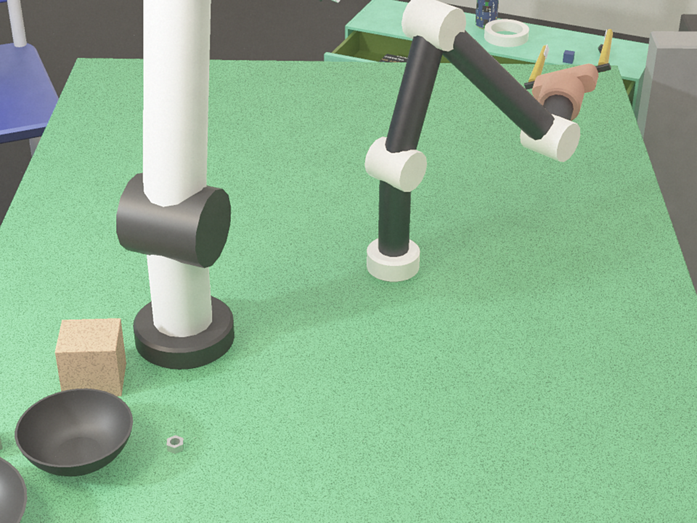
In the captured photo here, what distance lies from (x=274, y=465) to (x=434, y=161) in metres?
0.75

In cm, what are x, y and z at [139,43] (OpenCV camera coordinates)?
(-65.3, -68.1, 397.3)

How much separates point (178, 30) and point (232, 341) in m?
0.44

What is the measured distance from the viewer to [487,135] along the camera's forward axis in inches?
85.19

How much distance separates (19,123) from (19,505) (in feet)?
4.40

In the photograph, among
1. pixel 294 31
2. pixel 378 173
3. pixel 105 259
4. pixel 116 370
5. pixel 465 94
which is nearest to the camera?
pixel 116 370

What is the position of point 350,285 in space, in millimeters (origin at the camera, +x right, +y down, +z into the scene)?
(3, 34, 1800)

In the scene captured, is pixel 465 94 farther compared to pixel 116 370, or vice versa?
pixel 465 94

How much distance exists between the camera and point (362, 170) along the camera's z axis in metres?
2.07

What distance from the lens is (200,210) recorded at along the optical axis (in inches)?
60.18

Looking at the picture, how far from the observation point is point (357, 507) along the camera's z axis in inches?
56.85

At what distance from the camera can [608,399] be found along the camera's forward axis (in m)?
1.60

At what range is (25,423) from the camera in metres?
1.50

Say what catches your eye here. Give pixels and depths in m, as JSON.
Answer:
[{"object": "nut", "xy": [176, 442], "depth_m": 1.527}]

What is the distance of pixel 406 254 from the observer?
1803mm

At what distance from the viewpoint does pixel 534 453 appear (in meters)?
1.52

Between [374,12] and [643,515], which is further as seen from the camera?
[374,12]

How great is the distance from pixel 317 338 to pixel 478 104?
0.73m
